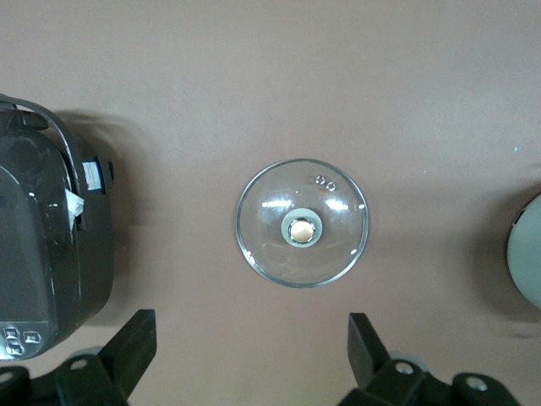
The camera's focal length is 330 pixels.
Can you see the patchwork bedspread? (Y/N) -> N
Give the depth of the lid relative to the camera. If something is missing from the image, reply "none". -> 23.7 in
